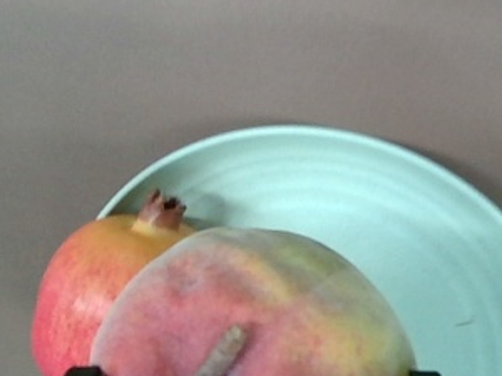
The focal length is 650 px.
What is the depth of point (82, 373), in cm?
14.7
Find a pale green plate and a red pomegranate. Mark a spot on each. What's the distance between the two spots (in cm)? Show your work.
Pale green plate: pixel (466, 274), depth ≈ 26.7 cm
Red pomegranate: pixel (79, 291), depth ≈ 23.7 cm
Difference across the image ≈ 14.9 cm
Depth difference = 26.7 - 23.7 = 3.0 cm
Straight-line distance = √(difference across the image² + depth difference²) = √(14.9² + 3.0²) = 15.2 cm
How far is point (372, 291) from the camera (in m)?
0.154
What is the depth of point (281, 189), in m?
0.276
